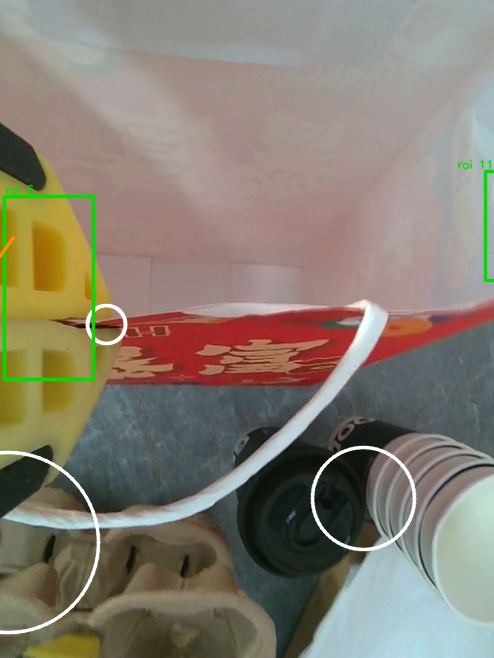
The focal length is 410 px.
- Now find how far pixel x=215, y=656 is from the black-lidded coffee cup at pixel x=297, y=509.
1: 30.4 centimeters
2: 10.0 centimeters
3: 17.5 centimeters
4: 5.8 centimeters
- 2
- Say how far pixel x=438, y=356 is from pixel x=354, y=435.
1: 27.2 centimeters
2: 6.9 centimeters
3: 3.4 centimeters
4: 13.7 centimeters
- 4
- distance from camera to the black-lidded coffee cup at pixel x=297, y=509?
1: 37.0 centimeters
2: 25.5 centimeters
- 2
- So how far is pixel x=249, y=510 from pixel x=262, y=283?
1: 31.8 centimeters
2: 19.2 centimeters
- 2
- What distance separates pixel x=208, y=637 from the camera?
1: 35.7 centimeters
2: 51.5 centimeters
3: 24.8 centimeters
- 3
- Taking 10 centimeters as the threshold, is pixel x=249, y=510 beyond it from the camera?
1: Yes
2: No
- 1
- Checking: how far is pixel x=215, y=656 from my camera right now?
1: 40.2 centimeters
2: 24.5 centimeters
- 2
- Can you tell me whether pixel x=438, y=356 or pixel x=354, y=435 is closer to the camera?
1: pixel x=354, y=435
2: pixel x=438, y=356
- 1
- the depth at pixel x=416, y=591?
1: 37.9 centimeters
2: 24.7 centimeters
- 1
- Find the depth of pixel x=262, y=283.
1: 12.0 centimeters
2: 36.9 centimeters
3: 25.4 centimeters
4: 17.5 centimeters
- 2
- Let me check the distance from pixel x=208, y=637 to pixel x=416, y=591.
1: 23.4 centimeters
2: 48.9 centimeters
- 1
